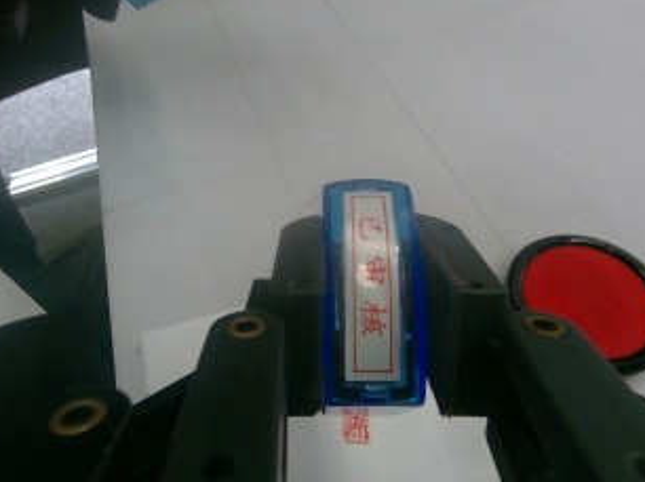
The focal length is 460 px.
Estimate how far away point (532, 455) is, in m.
0.062
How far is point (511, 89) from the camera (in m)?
0.308
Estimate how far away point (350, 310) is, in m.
0.088
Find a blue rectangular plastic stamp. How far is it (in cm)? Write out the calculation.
Pixel: (374, 329)
Edge pixels: (373, 179), (375, 405)
Apparent size = sqrt((375 - 373)^2 + (405 - 179)^2) = 226 px
Physical size: about 4.7 cm
Depth = focal length * physical size / apparent size = 460 * 4.7 / 226 = 9.6 cm
